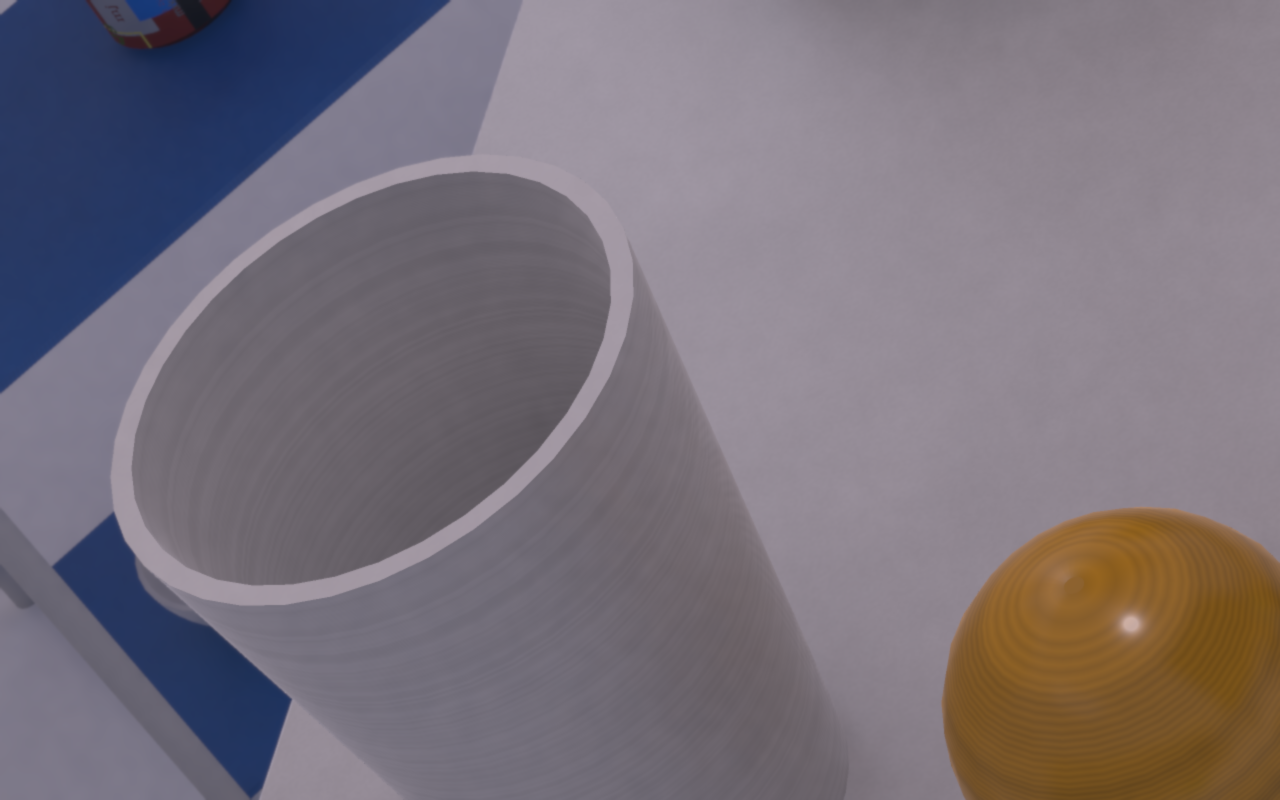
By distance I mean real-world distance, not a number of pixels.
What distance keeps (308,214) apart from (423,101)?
177.6 cm

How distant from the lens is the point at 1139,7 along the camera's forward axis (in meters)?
0.59

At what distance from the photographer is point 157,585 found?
198.8 centimetres

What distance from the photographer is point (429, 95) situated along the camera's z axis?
225.0 cm

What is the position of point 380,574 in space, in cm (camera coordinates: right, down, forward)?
(-3.0, 2.0, 43.0)

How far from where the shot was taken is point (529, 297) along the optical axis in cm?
48.6

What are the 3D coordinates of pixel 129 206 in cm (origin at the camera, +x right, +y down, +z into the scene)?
(-24.5, -9.3, 177.4)

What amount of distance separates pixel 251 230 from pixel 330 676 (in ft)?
5.93

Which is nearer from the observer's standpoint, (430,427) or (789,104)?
(430,427)

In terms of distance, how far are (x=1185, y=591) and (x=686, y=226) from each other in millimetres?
176

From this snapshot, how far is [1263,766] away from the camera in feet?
1.44

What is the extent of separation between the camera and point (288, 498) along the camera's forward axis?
49.1 cm

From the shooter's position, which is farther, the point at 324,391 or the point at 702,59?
the point at 702,59

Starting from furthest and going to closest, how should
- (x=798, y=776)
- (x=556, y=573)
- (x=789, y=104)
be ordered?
(x=789, y=104), (x=798, y=776), (x=556, y=573)

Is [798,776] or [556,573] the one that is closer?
[556,573]

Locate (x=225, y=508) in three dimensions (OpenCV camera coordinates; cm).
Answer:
(-5.4, 1.4, 48.0)

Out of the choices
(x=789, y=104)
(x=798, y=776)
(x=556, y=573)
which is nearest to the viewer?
(x=556, y=573)

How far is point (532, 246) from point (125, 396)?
68.10 inches

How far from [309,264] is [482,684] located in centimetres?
6.8

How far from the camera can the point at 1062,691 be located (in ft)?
1.44

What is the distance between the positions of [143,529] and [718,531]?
0.07m

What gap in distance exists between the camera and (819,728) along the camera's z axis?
49.7 centimetres

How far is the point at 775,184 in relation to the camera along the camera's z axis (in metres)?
0.60
